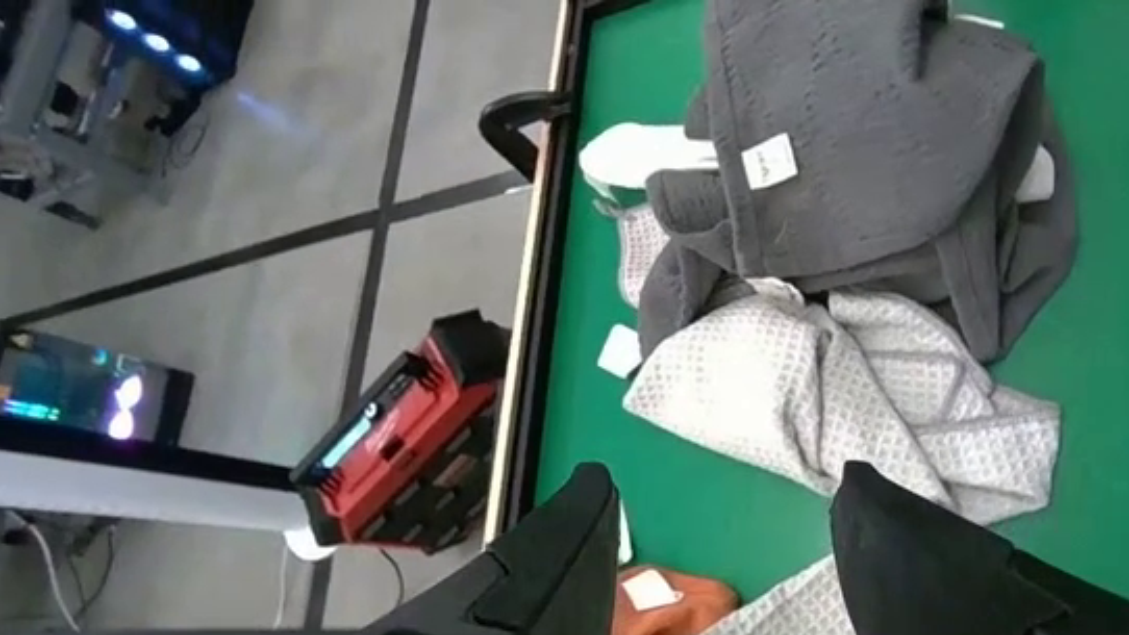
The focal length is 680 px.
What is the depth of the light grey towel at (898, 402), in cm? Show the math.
Physical size: about 24.2 cm
Endpoints: (647, 359), (1060, 430)
Size in the image = sqrt((1060 - 647)^2 + (430 - 359)^2) = 419 px
Distance = focal length * physical size / size in the image = 680 * 24.2 / 419 = 39.3 cm
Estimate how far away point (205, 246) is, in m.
2.598
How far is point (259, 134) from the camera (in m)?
2.664
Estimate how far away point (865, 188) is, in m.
0.364
